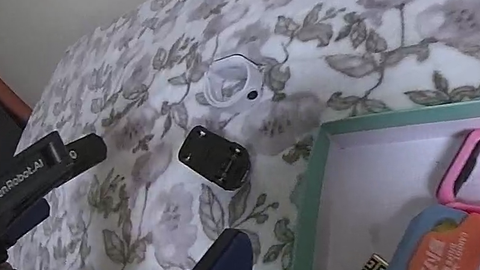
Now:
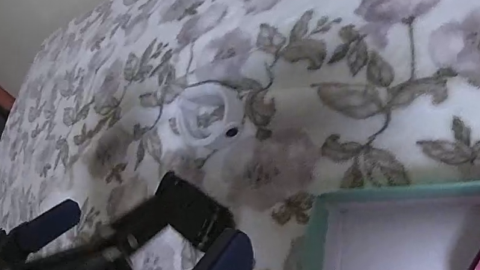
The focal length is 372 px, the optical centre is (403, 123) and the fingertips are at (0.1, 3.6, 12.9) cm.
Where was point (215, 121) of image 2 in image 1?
[238, 90]
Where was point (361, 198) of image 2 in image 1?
[353, 126]
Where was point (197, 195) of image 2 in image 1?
[219, 142]
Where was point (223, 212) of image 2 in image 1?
[242, 152]
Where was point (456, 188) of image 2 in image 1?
[430, 113]
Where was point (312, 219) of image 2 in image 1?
[316, 142]
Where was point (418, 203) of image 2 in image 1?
[401, 128]
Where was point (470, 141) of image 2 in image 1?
[447, 89]
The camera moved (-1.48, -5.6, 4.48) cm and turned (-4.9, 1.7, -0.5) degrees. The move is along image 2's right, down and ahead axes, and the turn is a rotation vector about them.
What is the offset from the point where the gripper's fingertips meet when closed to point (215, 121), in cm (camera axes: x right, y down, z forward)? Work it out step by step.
In image 1: (238, 90)
Lens distortion: large, but it mostly cancels out here
Corrected for the turn = (238, 90) rotated by (4.9, -1.7, 0.5) degrees = (223, 55)
Parallax in y = 55 − 121 = -66 px
Pixels from centre = 55 − 123 = -68 px
Depth = (focal length × move down − pixels from centre × move ahead) ÷ parallax = (372 × (-5.6) − (-68) × 4.48) ÷ (-66) = (-2083.2 − (-304.64)) ÷ (-66) = -1778.56 ÷ (-66) = 26.9 cm
Right of the camera ≈ -14.9 cm
Down from the camera ≈ -0.2 cm
From the fingertips = (right, down, depth) − fingertips = (-14.9, -0.2, 26.9) − (0.1, 3.6, 12.9) = (-15.0, -3.8, 14.0) cm
Between the fingers? no
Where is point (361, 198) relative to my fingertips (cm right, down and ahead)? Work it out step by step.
In image 1: (353, 126)
Lens distortion: small
Corrected for the turn = (353, 126) rotated by (4.9, -1.7, 0.5) degrees = (342, 94)
Parallax in y = 94 − 198 = -104 px
Pixels from centre = 94 − 123 = -29 px
Depth = (focal length × move down − pixels from centre × move ahead) ÷ parallax = (372 × (-5.6) − (-29) × 4.48) ÷ (-104) = (-2083.2 − (-129.92)) ÷ (-104) = -1953.28 ÷ (-104) = 18.8 cm
Right of the camera = (x − centre x) × depth ÷ focal length = (361 − 403) × 18.8 ÷ 372 = -2.1 cm
Down from the camera = (y − centre y) × depth ÷ focal length = (198 − 123) × 18.8 ÷ 372 = 3.8 cm
From the fingertips = (right, down, depth) − fingertips = (-2.1, 3.8, 18.8) − (0.1, 3.6, 12.9) = (-2.2, 0.2, 5.9) cm
Between the fingers? no
